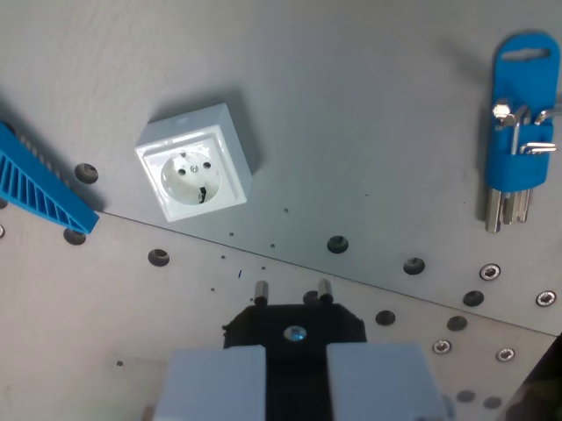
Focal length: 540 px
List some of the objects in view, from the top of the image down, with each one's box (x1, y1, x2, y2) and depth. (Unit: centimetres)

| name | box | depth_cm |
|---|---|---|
| blue hex key set | [486, 32, 562, 232] | 37.4 |
| white power socket | [135, 103, 252, 222] | 37.8 |

